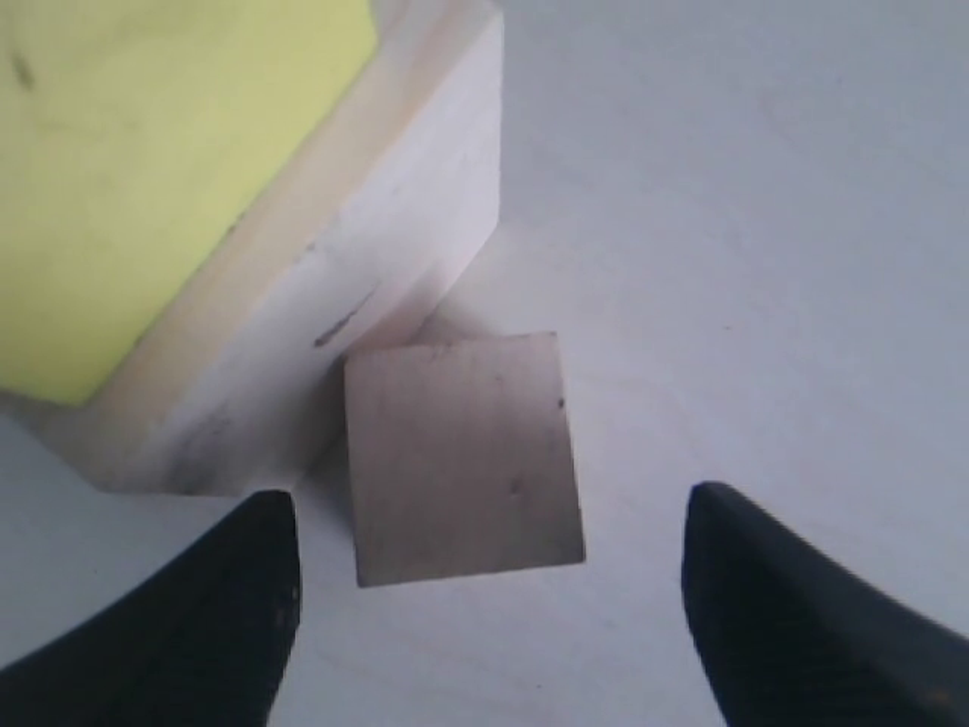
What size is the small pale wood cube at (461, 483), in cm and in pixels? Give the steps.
Real size ≈ 3.9 cm
Endpoints: (446, 344), (472, 572)
Size in pixels = sqrt((472 - 446)^2 + (572 - 344)^2) = 229 px
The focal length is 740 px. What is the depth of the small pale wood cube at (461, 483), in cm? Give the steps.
Distance = focal length * real size / size in pixels = 740 * 3.9 / 229 = 12.6 cm
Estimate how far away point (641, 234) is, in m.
0.177
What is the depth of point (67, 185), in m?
0.066
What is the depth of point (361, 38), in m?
0.094
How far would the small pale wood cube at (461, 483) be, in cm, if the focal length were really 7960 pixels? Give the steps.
Distance = focal length * real size / size in pixels = 7960 * 3.9 / 229 = 135.6 cm
